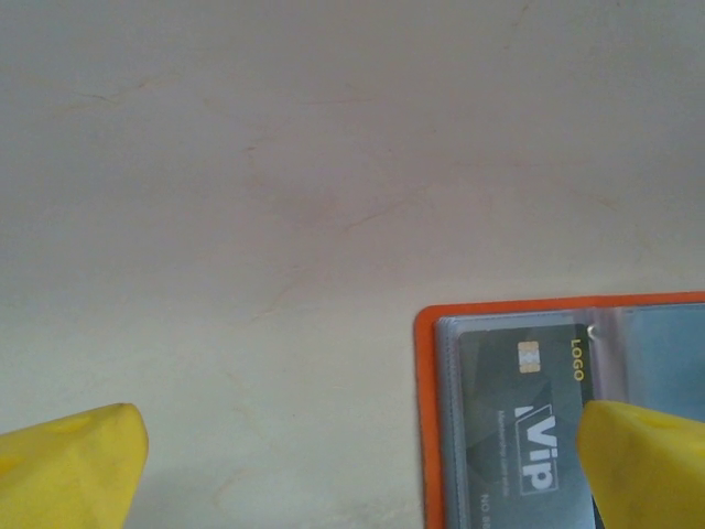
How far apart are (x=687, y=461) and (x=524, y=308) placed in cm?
10.7

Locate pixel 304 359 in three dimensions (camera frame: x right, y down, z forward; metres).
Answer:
(-0.017, 0.033, 0.150)

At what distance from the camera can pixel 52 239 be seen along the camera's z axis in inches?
5.38

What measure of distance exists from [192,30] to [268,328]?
109mm

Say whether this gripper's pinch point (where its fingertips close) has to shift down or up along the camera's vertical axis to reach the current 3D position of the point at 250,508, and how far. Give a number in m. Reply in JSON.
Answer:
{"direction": "down", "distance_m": 0.046}

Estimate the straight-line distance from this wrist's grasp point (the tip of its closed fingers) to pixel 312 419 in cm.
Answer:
6.0

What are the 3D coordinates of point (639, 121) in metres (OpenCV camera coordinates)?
(0.129, -0.064, 0.193)

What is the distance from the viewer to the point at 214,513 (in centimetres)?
13.9

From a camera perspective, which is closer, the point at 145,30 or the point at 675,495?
the point at 675,495

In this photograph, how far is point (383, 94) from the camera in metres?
0.167

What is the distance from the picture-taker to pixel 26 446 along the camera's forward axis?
2.84 inches

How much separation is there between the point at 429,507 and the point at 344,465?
35mm

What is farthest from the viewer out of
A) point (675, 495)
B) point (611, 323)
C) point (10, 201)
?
point (611, 323)

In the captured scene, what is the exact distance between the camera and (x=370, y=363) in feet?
0.508

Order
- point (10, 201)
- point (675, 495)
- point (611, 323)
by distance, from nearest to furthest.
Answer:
1. point (675, 495)
2. point (10, 201)
3. point (611, 323)

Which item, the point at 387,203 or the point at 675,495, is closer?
the point at 675,495

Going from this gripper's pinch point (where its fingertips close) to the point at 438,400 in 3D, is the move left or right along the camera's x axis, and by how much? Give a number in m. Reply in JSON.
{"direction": "right", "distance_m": 0.030}

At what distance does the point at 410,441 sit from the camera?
0.155 m

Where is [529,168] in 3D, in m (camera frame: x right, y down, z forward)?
(0.073, -0.039, 0.178)

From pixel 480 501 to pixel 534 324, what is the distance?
0.065 metres

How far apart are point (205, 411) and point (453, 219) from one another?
0.112m

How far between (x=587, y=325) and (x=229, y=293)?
13.3 cm

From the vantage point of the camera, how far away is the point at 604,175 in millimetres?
185

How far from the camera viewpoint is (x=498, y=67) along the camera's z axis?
0.179 metres

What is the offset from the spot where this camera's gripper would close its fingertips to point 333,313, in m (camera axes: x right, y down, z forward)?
(-0.009, -0.017, 0.060)

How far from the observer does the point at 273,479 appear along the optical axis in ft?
0.472
